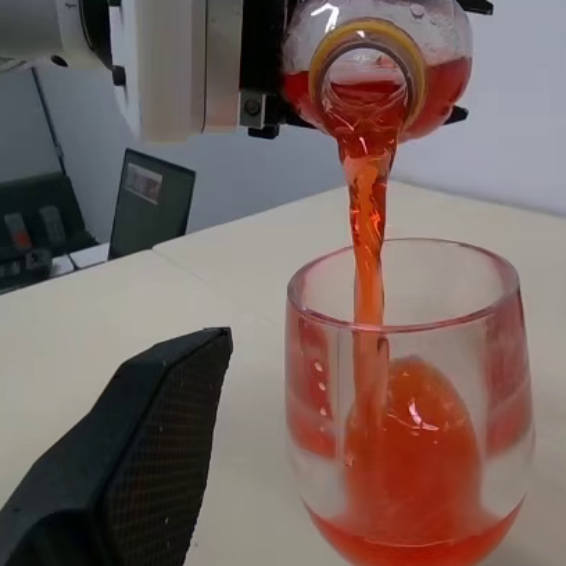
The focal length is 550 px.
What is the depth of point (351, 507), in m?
0.15
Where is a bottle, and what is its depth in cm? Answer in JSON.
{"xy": [379, 42], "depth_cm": 15.3}
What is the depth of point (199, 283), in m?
0.60
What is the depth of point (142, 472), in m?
0.06
